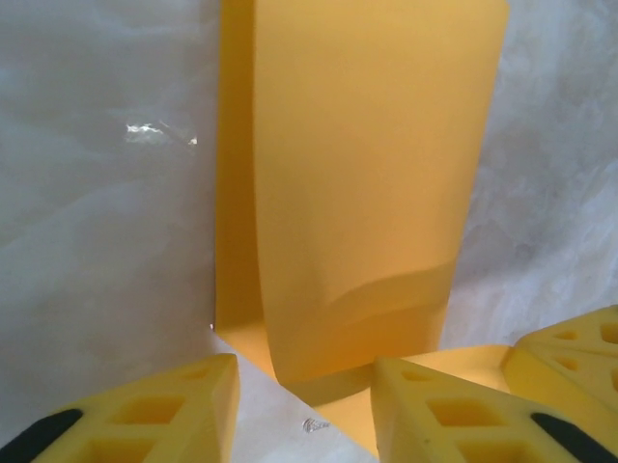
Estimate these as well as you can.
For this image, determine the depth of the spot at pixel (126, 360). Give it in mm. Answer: 87 millimeters.
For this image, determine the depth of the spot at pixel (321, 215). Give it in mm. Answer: 99 millimeters.
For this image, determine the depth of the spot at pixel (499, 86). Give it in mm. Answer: 132 millimeters.
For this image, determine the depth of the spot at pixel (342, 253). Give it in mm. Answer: 106 millimeters.
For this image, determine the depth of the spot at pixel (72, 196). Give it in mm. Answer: 72 millimeters.
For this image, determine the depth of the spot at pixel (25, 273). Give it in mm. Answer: 71 millimeters.
